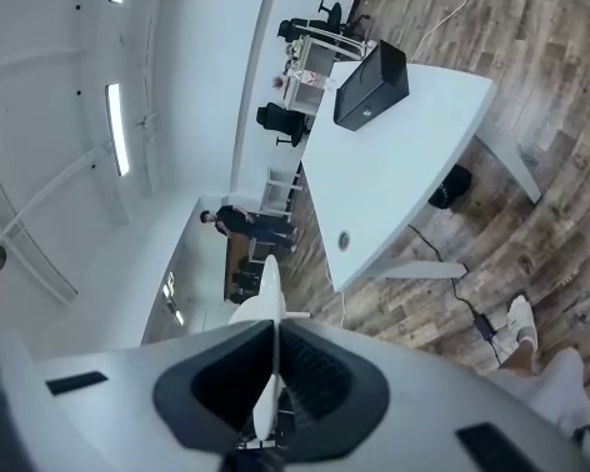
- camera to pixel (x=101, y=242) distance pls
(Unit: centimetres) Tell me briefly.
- The range from the camera to pixel (x=101, y=242) is 221 cm.
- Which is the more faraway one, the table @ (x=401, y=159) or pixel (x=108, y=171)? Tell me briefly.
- Of the table @ (x=401, y=159) and pixel (x=108, y=171), the more distant from the viewpoint is pixel (x=108, y=171).
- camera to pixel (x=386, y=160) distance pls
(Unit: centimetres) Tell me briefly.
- The camera is separated from pixel (x=386, y=160) by 40 cm.
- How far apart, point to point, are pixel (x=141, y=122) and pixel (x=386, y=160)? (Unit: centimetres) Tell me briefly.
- Pixel (x=141, y=122) and pixel (x=386, y=160) sit about 356 cm from each other.
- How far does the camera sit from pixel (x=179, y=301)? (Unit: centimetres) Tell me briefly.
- Looking through the camera, pixel (x=179, y=301) is about 465 cm away.
